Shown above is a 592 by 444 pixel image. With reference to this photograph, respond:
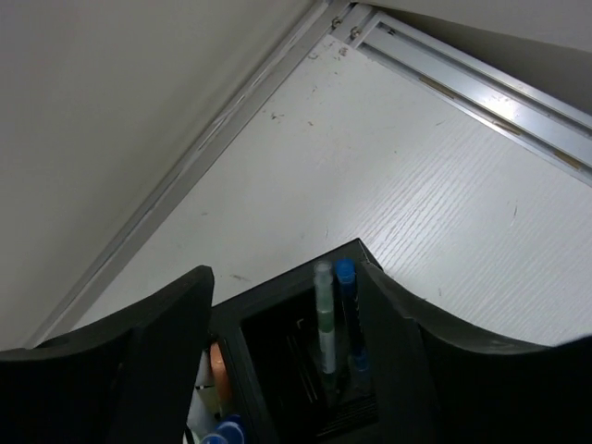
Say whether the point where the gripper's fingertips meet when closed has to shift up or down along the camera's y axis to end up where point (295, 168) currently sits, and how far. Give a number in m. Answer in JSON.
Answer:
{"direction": "up", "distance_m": 0.077}

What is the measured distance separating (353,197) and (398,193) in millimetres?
41

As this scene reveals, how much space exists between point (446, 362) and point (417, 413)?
0.024 meters

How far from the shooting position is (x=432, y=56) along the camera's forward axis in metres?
0.372

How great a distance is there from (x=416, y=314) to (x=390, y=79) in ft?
1.086

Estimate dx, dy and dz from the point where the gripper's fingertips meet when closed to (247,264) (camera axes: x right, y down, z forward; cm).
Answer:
(-4.5, 2.0, 21.9)

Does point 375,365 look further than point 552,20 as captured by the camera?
No

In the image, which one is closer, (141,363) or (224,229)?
(141,363)

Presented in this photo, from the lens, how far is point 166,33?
1.084ft

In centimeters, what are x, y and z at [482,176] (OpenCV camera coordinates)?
(16.2, -4.2, 31.8)

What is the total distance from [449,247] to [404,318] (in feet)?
0.810

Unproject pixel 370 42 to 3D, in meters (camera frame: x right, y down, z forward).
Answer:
(0.080, -0.201, 0.399)

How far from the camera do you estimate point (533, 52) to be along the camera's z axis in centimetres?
32.1

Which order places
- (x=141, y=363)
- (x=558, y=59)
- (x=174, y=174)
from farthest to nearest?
(x=174, y=174) > (x=558, y=59) > (x=141, y=363)

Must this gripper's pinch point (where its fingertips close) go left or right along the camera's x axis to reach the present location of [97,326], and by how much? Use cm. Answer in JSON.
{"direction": "left", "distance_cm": 4.2}

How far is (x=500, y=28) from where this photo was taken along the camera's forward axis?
321mm

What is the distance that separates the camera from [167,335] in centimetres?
9.9

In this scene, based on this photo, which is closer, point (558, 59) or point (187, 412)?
point (187, 412)

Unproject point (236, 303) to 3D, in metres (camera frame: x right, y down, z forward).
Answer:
(-0.037, 0.047, 0.218)

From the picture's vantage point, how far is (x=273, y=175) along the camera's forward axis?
0.383 m

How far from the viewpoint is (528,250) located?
0.968ft

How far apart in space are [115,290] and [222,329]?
25.7cm

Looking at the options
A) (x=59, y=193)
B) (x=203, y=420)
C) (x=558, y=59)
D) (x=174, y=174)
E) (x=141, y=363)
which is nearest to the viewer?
(x=141, y=363)

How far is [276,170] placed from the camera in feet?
1.261

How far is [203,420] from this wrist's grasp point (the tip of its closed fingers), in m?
0.117

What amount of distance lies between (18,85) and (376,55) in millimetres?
327

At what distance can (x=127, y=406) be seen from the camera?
0.249 feet
